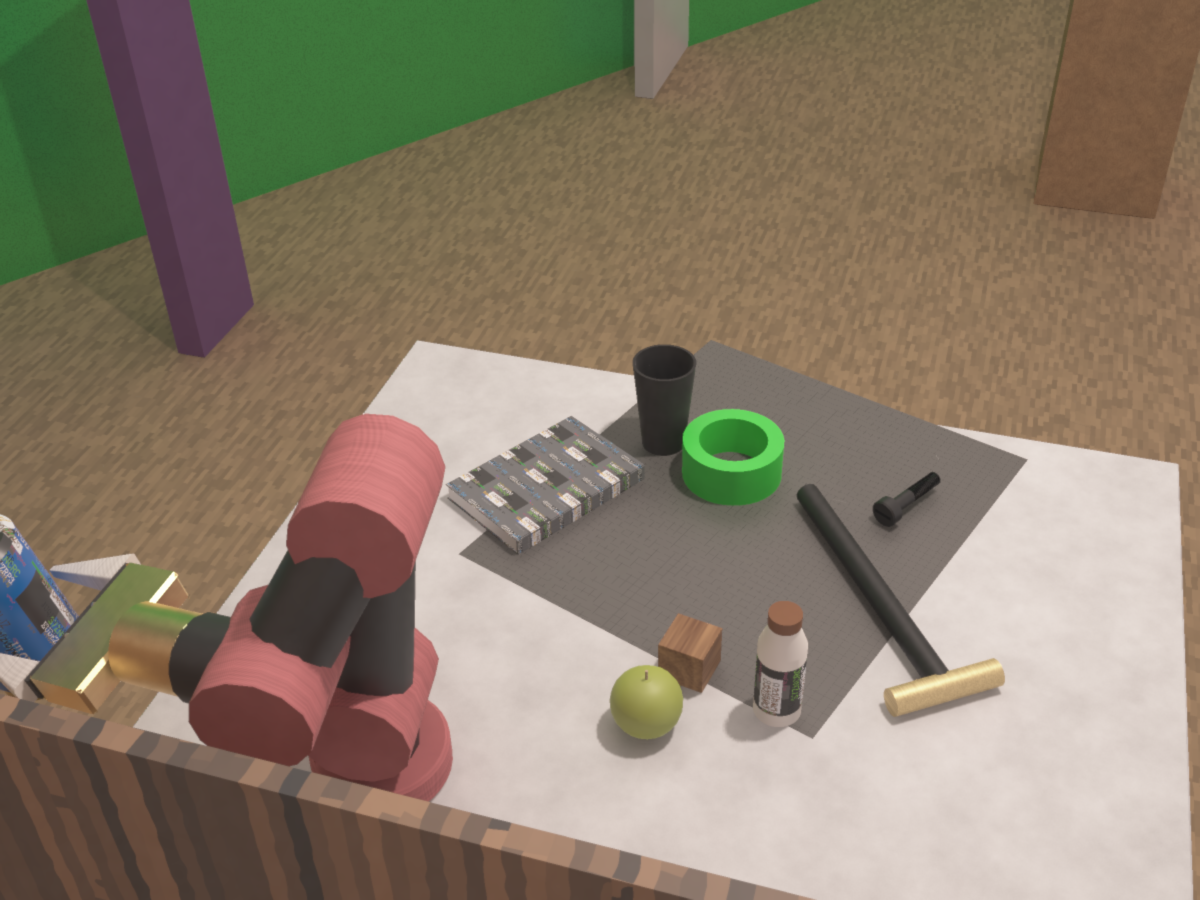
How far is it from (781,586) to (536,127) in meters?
3.033

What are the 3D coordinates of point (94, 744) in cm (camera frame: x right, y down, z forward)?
(-32.6, 19.0, 87.3)

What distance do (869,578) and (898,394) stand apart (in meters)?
1.766

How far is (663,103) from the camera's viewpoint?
4.276 metres

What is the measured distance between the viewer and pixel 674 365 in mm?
1524

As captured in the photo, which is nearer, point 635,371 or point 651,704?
point 651,704

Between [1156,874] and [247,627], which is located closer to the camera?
[247,627]

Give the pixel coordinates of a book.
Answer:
(545, 483)

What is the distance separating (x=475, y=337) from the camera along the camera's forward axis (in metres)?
3.259

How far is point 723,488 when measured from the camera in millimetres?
1456

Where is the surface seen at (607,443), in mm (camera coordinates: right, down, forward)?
(8, -7, 1526)

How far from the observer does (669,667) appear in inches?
49.66

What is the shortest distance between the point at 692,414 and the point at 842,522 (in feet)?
0.858

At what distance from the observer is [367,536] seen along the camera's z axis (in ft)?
3.142

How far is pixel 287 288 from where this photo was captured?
3453 mm

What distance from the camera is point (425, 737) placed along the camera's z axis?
1.184 metres

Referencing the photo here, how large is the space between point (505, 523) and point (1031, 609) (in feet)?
1.769

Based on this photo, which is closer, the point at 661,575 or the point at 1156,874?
the point at 1156,874
